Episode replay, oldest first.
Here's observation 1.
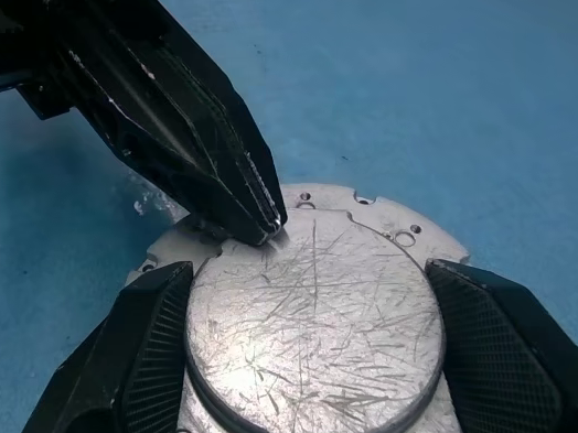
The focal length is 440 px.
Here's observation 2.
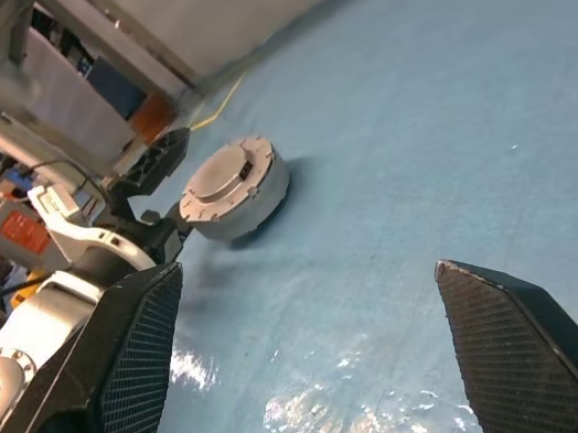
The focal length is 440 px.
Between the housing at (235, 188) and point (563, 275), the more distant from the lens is the housing at (235, 188).
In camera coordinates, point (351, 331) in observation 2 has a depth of 0.231 metres.
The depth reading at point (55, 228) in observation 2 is 0.301 metres.
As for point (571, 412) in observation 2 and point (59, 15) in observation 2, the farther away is point (59, 15) in observation 2.
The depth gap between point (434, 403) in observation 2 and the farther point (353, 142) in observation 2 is 0.191 metres.
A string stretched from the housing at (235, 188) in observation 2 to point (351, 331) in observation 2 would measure 0.160 metres.
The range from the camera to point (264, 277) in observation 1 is 0.097 metres.
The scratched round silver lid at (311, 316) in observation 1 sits 0.091 metres from the camera.
